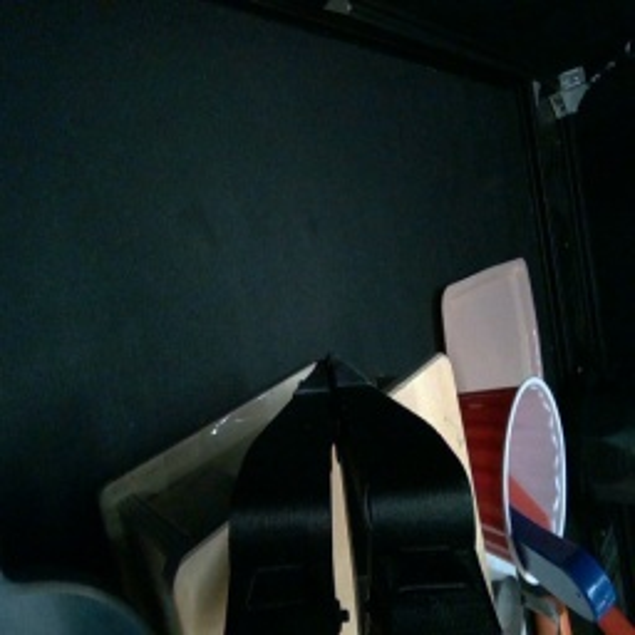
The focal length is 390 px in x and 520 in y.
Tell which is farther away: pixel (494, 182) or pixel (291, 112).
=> Pixel (494, 182), by depth.
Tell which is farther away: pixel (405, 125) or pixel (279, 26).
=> Pixel (405, 125), by depth.
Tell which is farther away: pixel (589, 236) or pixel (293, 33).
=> Pixel (589, 236), by depth.
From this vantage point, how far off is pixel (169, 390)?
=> 196mm, roughly.
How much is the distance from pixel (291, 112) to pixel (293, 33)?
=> Just about 43mm.
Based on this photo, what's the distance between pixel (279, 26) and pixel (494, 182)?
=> Just about 285mm.
